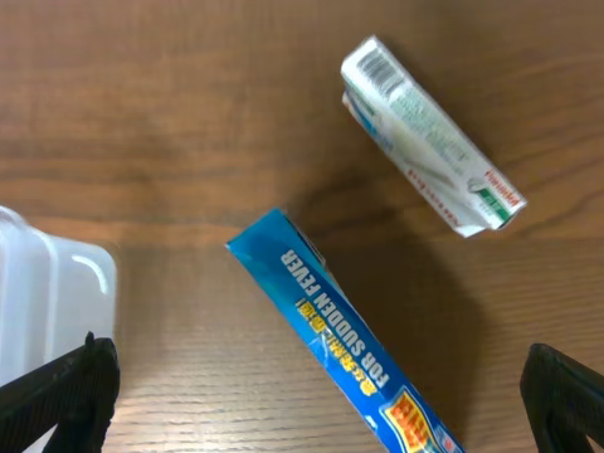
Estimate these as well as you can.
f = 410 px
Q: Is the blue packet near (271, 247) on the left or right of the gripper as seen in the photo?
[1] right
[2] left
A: 2
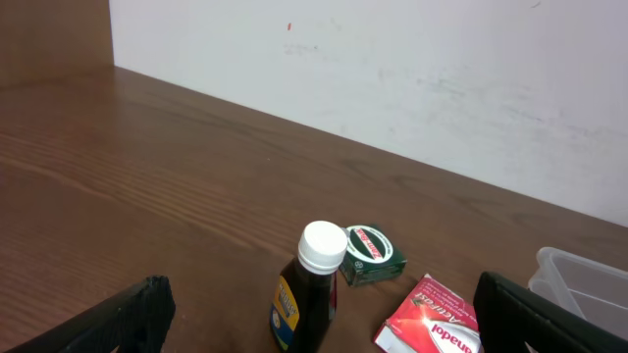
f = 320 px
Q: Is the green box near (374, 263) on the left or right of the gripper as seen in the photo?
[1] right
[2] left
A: 1
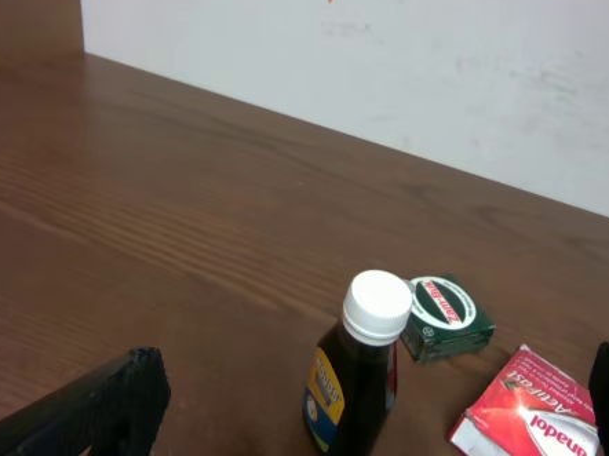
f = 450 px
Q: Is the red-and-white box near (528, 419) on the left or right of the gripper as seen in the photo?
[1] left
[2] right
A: 2
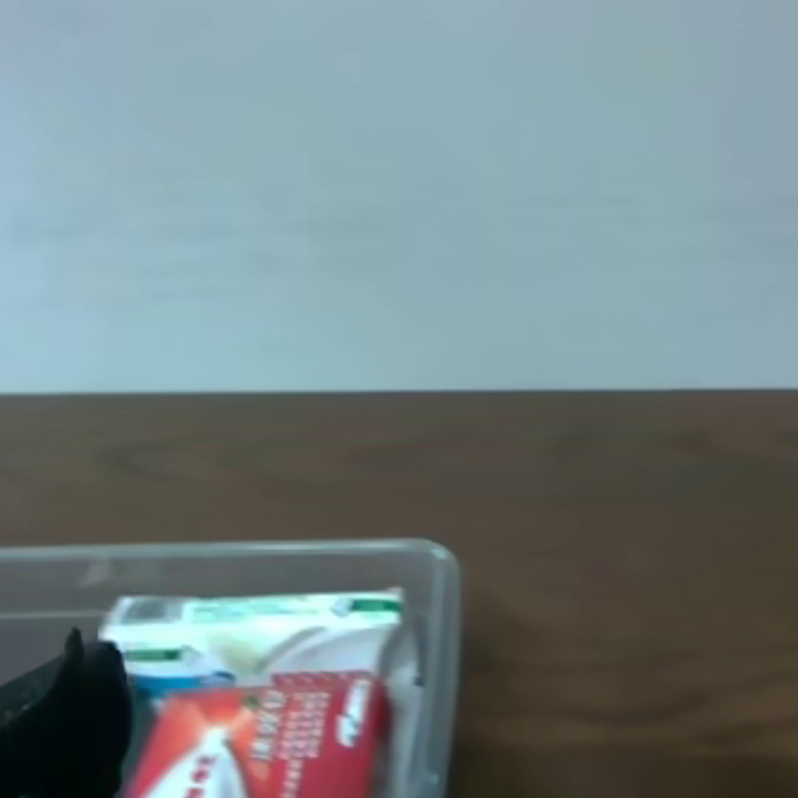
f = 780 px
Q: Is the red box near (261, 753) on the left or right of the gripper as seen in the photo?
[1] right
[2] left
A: 2
